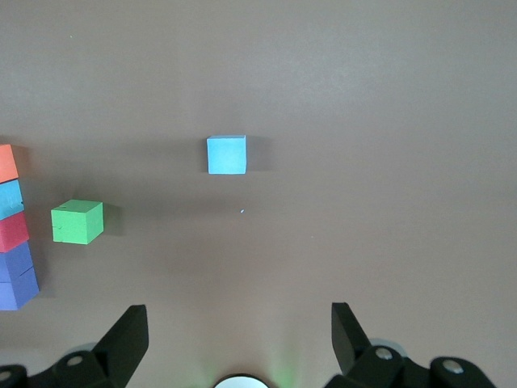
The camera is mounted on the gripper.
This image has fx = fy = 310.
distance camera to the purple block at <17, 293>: 58.7 centimeters
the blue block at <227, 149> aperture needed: 6.2 centimeters
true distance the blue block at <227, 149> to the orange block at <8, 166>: 40.1 centimeters
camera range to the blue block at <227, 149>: 50.6 centimeters
